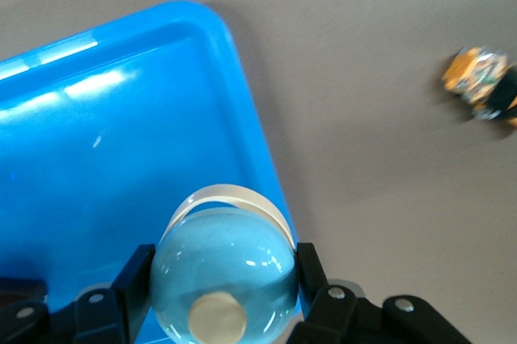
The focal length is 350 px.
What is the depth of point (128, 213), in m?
0.301
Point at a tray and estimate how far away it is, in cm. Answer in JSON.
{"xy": [254, 138], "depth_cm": 25.3}
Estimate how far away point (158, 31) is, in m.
0.244
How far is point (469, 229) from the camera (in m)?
0.294
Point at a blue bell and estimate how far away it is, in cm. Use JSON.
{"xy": [223, 276], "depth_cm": 11.9}
